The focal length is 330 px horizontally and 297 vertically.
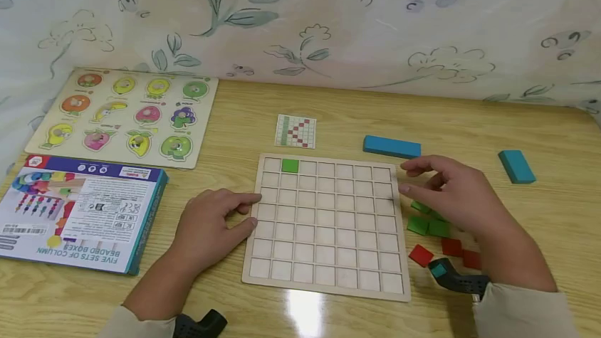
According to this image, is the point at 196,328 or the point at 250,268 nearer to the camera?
the point at 196,328

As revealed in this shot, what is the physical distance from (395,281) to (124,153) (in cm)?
46.5

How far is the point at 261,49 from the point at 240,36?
0.045m

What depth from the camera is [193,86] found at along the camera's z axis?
613mm

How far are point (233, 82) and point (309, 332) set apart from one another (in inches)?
18.48

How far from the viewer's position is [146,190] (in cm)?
47.8

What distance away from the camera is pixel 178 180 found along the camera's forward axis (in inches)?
20.76

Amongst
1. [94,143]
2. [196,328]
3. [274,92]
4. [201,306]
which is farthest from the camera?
[274,92]

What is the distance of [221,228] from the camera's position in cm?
43.6

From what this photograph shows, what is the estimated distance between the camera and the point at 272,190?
531mm

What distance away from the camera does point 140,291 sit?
395 mm

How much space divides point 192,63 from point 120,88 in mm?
158

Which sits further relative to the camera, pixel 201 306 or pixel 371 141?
pixel 371 141

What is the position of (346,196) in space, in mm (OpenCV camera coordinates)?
(70, 46, 541)

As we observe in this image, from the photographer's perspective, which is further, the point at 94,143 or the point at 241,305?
the point at 94,143

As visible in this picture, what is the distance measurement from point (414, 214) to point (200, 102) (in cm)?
41.8

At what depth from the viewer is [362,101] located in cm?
64.3

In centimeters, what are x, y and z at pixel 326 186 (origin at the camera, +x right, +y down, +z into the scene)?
(3.9, 3.0, 54.5)

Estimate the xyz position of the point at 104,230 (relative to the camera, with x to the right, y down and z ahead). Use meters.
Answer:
(-0.270, 0.096, 0.443)

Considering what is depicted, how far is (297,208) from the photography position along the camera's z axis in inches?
20.61

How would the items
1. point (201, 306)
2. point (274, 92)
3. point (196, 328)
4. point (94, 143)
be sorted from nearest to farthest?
point (196, 328) → point (201, 306) → point (94, 143) → point (274, 92)

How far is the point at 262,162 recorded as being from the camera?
1.808ft

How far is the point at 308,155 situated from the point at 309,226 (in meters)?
0.133
